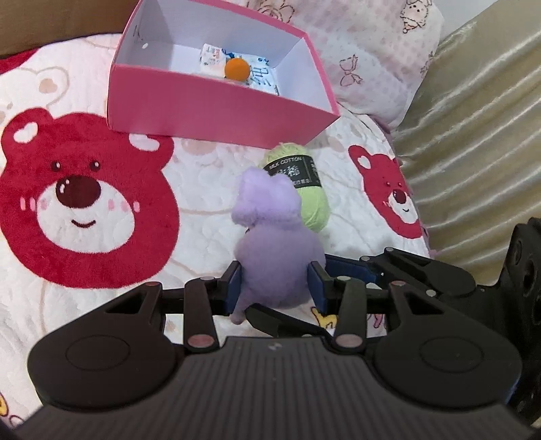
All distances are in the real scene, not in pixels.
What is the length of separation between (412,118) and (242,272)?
3.066 feet

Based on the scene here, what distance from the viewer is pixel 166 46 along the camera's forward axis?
0.326 m

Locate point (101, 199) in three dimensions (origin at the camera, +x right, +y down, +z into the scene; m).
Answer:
(-0.178, -0.010, 0.219)

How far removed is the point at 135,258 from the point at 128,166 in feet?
0.341

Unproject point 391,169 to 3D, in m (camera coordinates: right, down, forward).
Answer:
(0.272, -0.092, 0.525)

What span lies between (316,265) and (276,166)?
7.04 inches

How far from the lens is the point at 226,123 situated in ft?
0.945

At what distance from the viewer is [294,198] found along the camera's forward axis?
0.163 meters

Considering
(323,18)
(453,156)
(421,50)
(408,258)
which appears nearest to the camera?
(408,258)

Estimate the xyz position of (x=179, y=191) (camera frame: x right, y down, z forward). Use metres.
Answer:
(-0.107, -0.021, 0.274)

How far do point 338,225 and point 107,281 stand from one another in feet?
1.045

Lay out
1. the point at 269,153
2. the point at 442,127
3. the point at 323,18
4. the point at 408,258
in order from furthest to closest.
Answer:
the point at 442,127 → the point at 323,18 → the point at 269,153 → the point at 408,258

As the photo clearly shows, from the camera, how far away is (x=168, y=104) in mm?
233

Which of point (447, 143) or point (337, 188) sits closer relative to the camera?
point (337, 188)

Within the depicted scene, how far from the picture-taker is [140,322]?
6.3 cm

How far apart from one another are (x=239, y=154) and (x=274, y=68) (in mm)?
232

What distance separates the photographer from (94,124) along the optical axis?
236 millimetres

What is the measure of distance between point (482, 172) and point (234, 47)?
2.535 feet

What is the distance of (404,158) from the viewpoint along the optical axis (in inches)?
34.45

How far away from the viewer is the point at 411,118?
80.0 centimetres

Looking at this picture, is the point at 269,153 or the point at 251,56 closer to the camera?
the point at 269,153

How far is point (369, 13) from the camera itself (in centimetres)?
36.1
